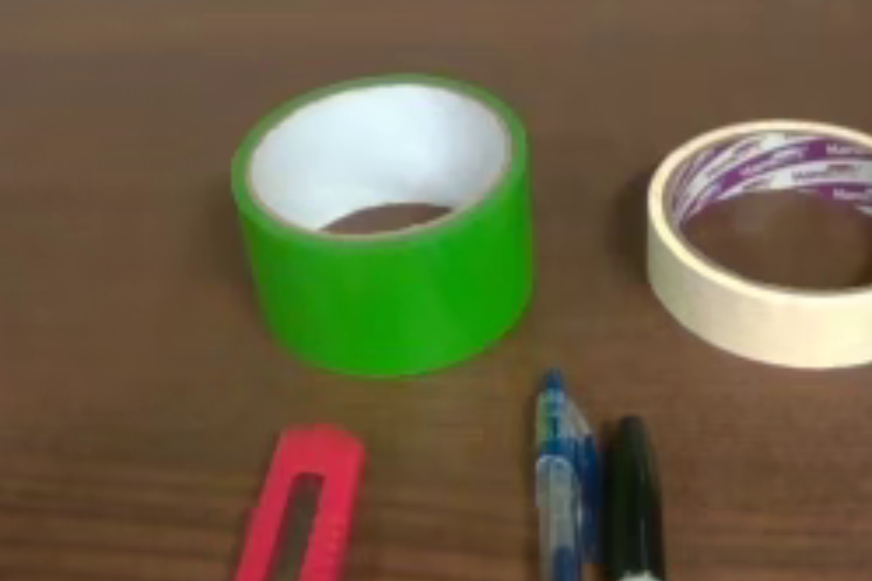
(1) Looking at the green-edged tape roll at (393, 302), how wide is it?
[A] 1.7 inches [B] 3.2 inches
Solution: B
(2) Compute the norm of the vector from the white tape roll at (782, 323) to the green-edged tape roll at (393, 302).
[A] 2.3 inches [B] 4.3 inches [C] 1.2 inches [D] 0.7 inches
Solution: B
